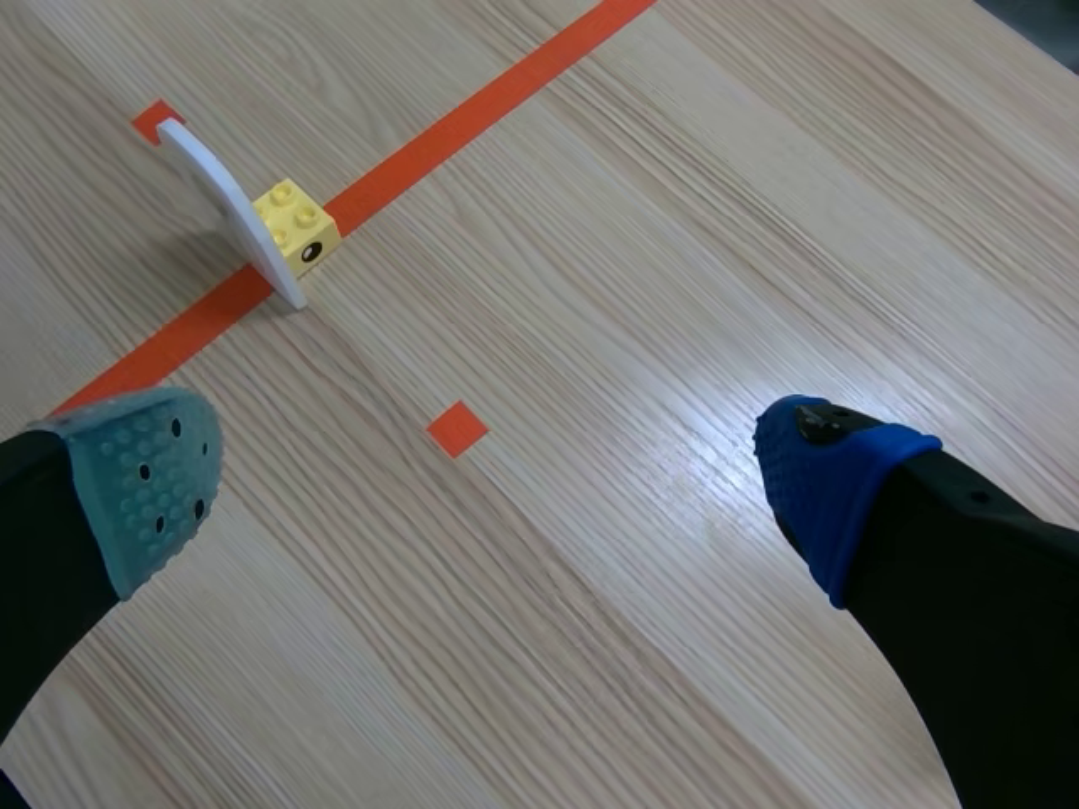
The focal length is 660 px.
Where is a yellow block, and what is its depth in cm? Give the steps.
Location: (305, 235)
Edges: (270, 189), (321, 258)
Size in the image = √((321 - 270)² + (258 - 189)²) = 86 px
Real size ≈ 3.6 cm
Distance = focal length × real size / size in the image = 660 × 3.6 / 86 = 27.6 cm
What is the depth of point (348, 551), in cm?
27.3
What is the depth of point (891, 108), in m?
0.357
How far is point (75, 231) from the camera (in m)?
0.302
